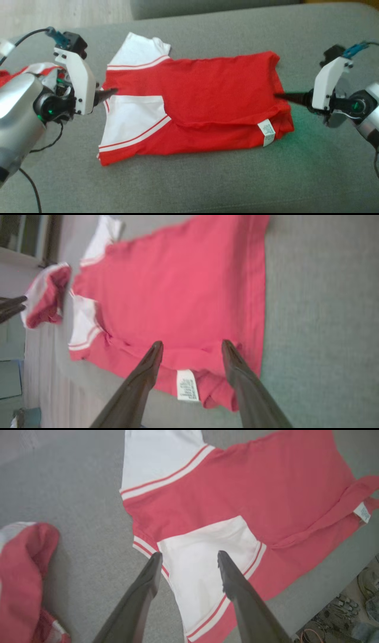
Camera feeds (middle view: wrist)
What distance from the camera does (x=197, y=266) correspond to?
0.175 m

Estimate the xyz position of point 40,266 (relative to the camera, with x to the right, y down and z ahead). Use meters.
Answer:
(-1.804, -0.815, 1.662)

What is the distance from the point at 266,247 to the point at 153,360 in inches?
6.00

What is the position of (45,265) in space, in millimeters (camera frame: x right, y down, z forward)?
(-1769, -832, 1698)

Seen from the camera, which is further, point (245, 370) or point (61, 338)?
point (61, 338)

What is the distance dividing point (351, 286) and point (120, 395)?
7.17 inches

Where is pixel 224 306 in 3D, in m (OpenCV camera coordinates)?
(0.037, -0.028, 0.155)

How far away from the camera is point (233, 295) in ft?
0.495

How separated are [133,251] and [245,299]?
0.662 feet

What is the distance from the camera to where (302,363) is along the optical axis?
0.427 feet

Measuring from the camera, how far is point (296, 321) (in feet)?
0.432

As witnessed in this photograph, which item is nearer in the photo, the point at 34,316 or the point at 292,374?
the point at 292,374

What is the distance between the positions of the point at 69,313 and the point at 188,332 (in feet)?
1.371

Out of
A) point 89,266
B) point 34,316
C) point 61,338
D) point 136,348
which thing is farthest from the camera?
point 61,338

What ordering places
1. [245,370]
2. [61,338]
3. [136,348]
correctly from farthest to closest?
1. [61,338]
2. [136,348]
3. [245,370]

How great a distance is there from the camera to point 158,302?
8.31 inches

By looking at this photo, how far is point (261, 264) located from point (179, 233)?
0.384ft

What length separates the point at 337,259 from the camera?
0.116 meters

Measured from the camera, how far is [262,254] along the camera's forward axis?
0.468ft

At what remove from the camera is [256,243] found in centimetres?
14.3

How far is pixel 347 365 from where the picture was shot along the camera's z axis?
11.4cm

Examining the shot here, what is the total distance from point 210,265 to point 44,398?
2.758 m

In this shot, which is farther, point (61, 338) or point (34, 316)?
point (61, 338)
